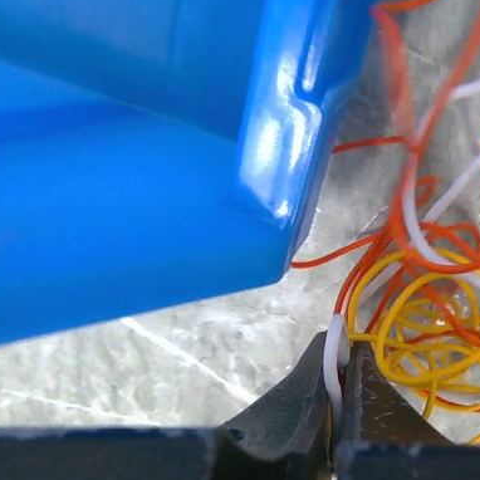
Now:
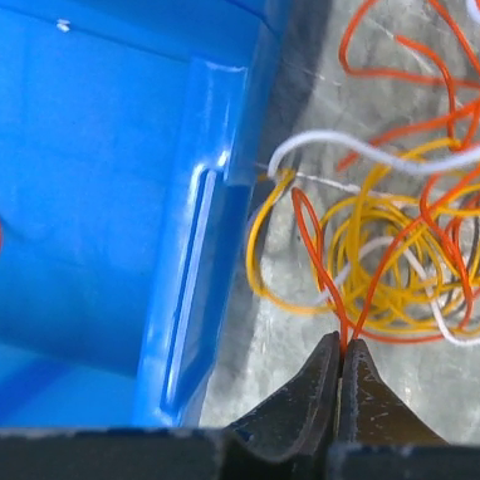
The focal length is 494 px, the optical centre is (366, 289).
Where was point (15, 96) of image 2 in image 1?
out of view
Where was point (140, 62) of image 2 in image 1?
out of view
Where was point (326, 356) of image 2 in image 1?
on the gripper
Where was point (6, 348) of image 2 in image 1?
out of view
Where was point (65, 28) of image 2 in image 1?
out of view
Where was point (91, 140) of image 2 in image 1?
out of view
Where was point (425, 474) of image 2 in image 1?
on the gripper
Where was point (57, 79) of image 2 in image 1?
out of view
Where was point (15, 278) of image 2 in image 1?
out of view
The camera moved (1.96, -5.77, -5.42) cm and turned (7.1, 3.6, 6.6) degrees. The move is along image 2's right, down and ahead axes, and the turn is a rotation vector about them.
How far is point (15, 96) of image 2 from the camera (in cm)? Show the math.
Same point in image 1: out of view, so can't triangulate
Estimated depth ≈ 17.1 cm
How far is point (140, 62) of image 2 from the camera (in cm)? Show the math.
Same point in image 1: out of view, so can't triangulate
Estimated depth ≈ 16.8 cm
